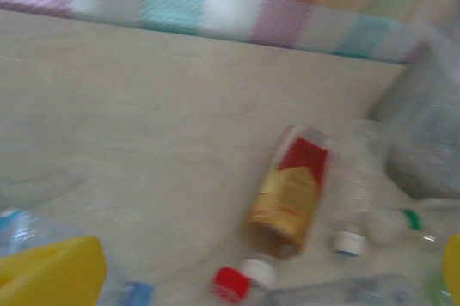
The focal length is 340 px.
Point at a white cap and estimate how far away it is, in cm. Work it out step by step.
Location: (260, 272)
Endpoints: (242, 263), (274, 279)
Apparent span = √((274 - 242)² + (279 - 263)²) = 36 px
Physical span ≈ 3.1 cm
Depth = focal length · physical span / apparent span = 340 · 3.1 / 36 = 29.3 cm
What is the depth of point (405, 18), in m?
0.62
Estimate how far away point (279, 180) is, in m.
0.34
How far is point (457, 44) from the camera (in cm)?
34.7
